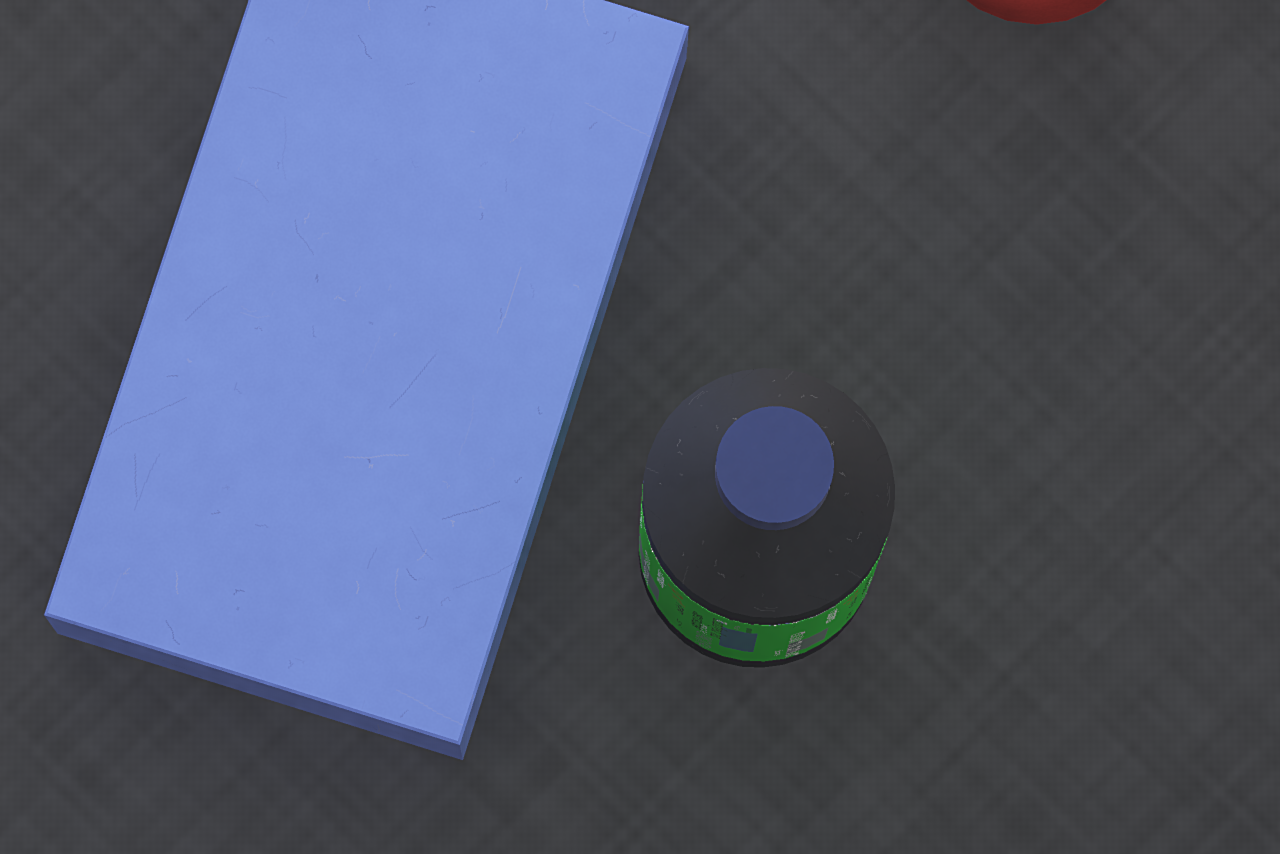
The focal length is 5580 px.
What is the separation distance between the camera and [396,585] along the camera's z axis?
1525 mm

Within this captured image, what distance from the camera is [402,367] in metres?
1.535

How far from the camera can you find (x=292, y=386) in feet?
5.032

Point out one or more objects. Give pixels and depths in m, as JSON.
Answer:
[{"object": "bottle", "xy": [763, 516], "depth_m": 1.416}]

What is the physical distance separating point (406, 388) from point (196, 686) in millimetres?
106

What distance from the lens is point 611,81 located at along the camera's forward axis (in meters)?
1.549

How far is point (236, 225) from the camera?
1.541m

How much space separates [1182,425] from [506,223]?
201mm

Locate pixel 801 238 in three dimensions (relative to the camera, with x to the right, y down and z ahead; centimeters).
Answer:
(4.6, -5.3, 158.4)

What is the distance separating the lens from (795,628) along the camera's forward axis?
1.486 meters

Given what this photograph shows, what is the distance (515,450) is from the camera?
1531 mm

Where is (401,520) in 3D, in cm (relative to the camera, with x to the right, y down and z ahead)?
(-6.5, 2.6, 152.8)

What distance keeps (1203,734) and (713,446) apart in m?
0.201

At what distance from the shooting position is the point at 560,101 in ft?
5.078

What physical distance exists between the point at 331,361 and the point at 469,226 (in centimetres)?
5.4
